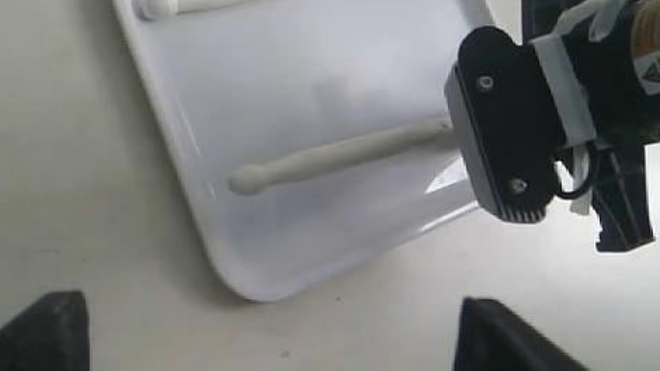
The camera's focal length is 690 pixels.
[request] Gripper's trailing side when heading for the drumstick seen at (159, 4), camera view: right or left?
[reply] Right
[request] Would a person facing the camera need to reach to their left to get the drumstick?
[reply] No
